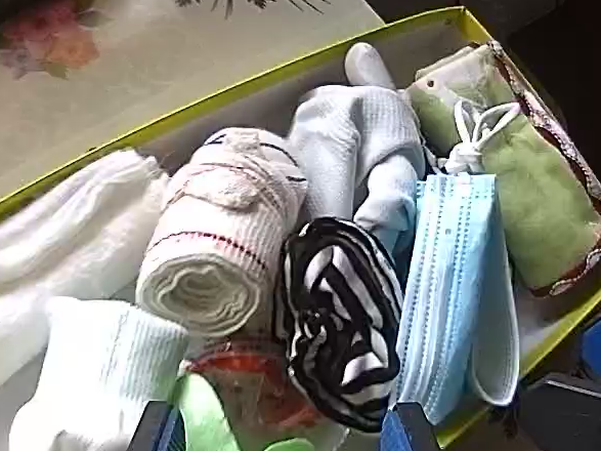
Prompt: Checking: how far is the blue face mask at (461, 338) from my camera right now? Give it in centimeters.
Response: 20.2

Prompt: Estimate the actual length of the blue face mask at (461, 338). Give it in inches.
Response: 3.2

